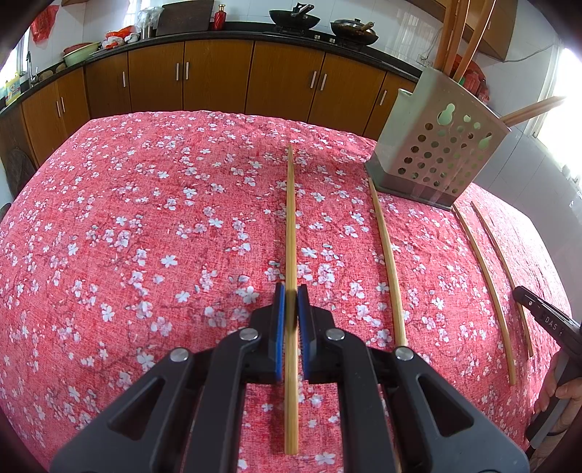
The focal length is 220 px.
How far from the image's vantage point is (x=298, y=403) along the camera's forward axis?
93 millimetres

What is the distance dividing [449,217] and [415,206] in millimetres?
63

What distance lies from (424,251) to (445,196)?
0.106m

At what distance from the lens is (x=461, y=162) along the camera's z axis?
0.604 ft

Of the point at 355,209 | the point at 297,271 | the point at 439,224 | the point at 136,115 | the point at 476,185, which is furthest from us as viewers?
the point at 476,185

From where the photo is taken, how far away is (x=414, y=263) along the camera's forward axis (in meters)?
0.169

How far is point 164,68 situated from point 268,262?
53.69 inches

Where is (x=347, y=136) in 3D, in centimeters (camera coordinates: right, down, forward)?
(8.5, -15.1, 30.1)

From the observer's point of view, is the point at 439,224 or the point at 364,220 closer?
the point at 364,220

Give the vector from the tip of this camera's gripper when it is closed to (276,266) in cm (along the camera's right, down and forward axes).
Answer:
(-0.9, -1.6, 1.3)

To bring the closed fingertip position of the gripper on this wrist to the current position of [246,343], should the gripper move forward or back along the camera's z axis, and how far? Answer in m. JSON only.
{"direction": "back", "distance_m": 0.064}

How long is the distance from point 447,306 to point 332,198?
142mm

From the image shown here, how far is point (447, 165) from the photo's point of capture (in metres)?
0.191

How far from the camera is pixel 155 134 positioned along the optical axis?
216 mm

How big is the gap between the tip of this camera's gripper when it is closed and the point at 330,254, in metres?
0.046

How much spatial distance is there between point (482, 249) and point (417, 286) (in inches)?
6.40

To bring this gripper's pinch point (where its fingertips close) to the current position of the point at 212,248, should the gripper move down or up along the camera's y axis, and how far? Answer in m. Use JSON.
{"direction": "up", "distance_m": 0.028}

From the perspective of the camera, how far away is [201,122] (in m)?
0.248

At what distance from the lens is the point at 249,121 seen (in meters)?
0.268

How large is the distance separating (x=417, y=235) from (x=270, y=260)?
0.145 m

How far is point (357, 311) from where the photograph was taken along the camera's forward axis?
5.26 inches

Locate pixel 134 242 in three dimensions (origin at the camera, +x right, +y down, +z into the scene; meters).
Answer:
(-0.109, 0.003, 0.129)

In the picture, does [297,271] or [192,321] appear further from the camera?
[297,271]

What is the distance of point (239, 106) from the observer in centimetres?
111.5

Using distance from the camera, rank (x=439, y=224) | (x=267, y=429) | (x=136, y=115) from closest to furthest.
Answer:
1. (x=267, y=429)
2. (x=439, y=224)
3. (x=136, y=115)

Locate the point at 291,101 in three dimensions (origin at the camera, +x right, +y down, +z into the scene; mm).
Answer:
(7, -784, 1117)
